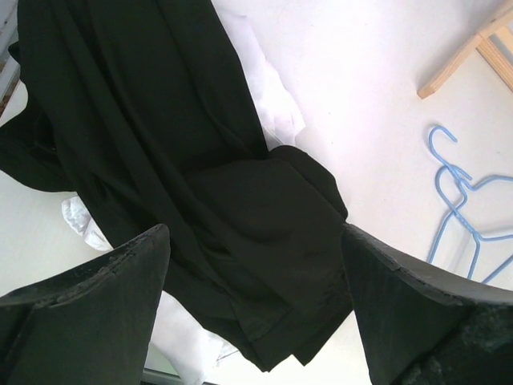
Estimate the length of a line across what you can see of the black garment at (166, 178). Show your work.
Real size ≈ 16.6 cm
Edge pixels: (99, 226), (256, 115)
Apparent size = √((256 − 99)² + (226 − 115)²) = 192 px
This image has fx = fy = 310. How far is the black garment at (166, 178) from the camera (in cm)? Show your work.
Depth = focal length × real size ÷ apparent size = 310 × 16.6 ÷ 192 = 26.8 cm
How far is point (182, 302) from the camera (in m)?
0.257
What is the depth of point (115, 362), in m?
0.092
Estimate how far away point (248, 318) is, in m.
0.288
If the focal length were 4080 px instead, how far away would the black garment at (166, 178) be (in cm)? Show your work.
Depth = focal length × real size ÷ apparent size = 4080 × 16.6 ÷ 192 = 352.8 cm
